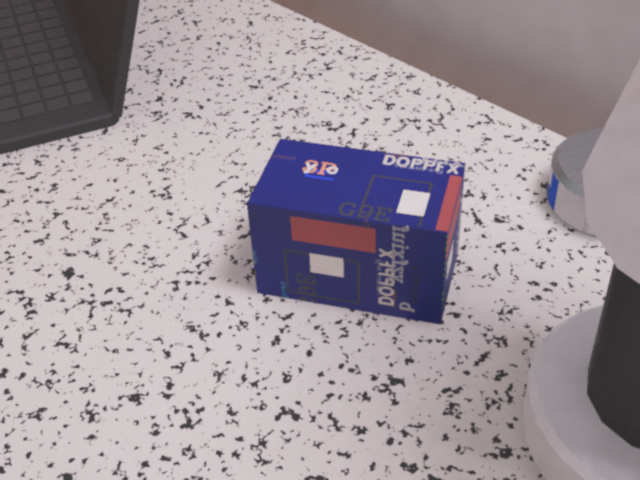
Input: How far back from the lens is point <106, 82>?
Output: 72.2 centimetres
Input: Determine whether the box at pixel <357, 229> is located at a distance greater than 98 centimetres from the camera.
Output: No
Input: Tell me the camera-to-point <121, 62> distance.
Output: 68.9 centimetres
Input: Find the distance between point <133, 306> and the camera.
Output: 57.5 centimetres
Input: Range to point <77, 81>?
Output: 74.8 centimetres
